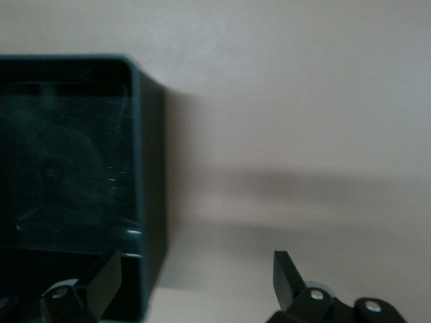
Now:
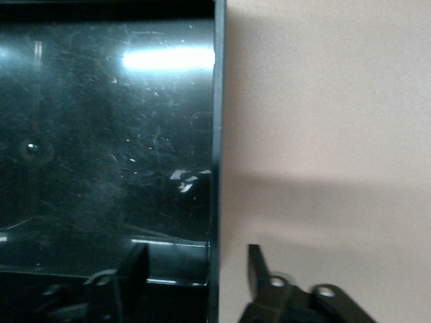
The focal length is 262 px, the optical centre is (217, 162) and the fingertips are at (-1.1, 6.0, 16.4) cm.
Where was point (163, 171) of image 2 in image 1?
[130, 186]
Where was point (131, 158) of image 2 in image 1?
[112, 178]
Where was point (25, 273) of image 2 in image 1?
[44, 250]
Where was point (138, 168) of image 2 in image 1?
[117, 185]
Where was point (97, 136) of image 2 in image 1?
[91, 165]
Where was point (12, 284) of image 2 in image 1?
[38, 256]
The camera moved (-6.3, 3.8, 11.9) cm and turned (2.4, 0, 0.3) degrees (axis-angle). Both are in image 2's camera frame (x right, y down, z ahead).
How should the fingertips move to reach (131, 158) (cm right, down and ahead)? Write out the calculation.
In image 1: (112, 178)
Lens distortion: small
With the camera's turn undone = (112, 178) rotated by (-2.4, 0, -0.3) degrees = (112, 190)
Shift in y = 190 - 158 = 32 px
Pixels from centre = 190 - 162 = 28 px
Depth = (focal length * move down - pixels from centre * move ahead) / shift = (262 * 3.8 - 28 * 11.9) / 32 = (995.6 - 333.2) / 32 = 662.4 / 32 = 20.7 cm
Right of the camera = (x - centre x) * depth / focal length = (131 - 217) * 20.7 / 262 = -6.8 cm
Down from the camera = (y - centre y) * depth / focal length = (158 - 162) * 20.7 / 262 = -0.3 cm
From the fingertips = (right, down, depth) - fingertips = (-6.8, -0.3, 20.7) - (-1.1, 6.0, 16.4) = (-5.7, -6.3, 4.3) cm
Between the fingers? no
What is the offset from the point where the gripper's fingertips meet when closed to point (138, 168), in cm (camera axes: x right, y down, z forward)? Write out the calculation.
In image 1: (117, 185)
Lens distortion: small
With the camera's turn undone = (117, 185) rotated by (-2.4, 0, -0.3) degrees = (117, 197)
Shift in y = 197 - 168 = 29 px
Pixels from centre = 197 - 162 = 35 px
Depth = (focal length * move down - pixels from centre * move ahead) / shift = (262 * 3.8 - 35 * 11.9) / 29 = (995.6 - 416.5) / 29 = 579.1 / 29 = 20.0 cm
Right of the camera = (x - centre x) * depth / focal length = (138 - 217) * 20.0 / 262 = -6.0 cm
Down from the camera = (y - centre y) * depth / focal length = (168 - 162) * 20.0 / 262 = 0.5 cm
From the fingertips = (right, down, depth) - fingertips = (-6.0, 0.5, 20.0) - (-1.1, 6.0, 16.4) = (-4.9, -5.5, 3.6) cm
Between the fingers? no
